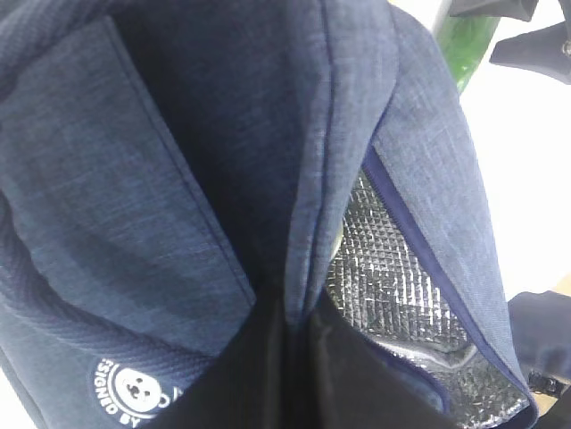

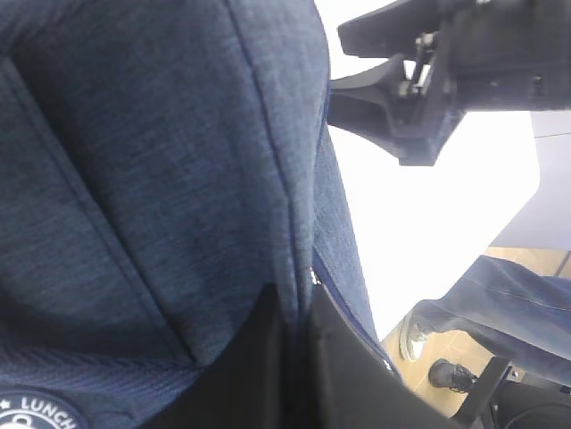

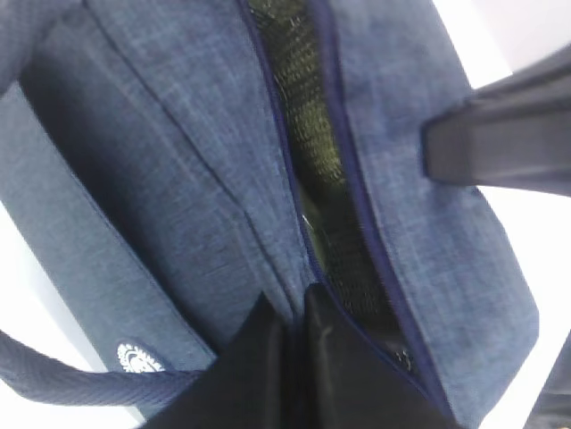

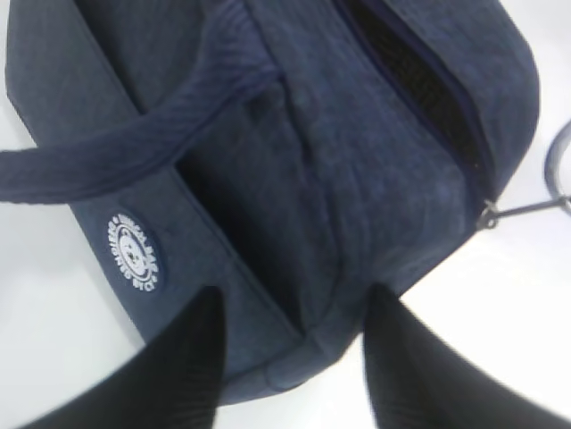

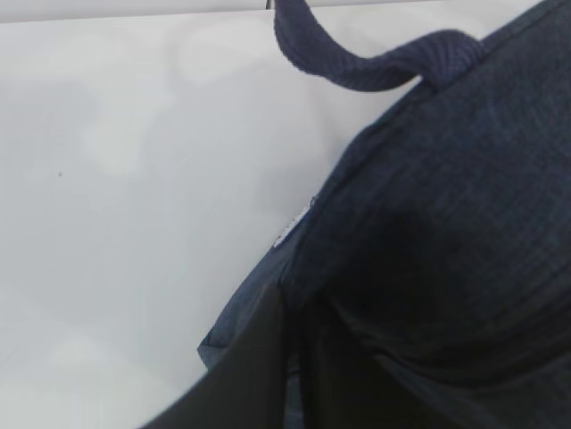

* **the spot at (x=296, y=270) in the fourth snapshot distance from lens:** 11 cm
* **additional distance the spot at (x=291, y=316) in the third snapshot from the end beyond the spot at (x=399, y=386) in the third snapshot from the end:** 2 cm
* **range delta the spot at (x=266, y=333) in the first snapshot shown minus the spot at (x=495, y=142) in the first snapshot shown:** -22 cm
